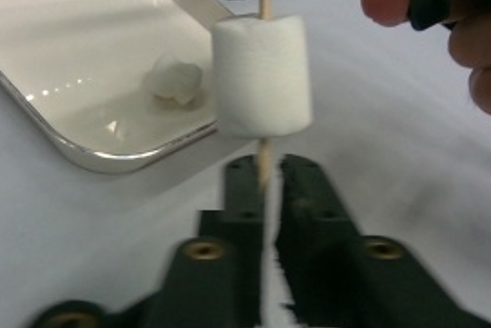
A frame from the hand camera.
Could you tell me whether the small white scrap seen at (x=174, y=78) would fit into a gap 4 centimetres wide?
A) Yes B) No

A

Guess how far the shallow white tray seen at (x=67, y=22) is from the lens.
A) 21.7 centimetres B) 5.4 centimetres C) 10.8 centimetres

A

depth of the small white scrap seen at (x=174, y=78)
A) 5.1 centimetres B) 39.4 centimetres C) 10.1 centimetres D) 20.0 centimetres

D

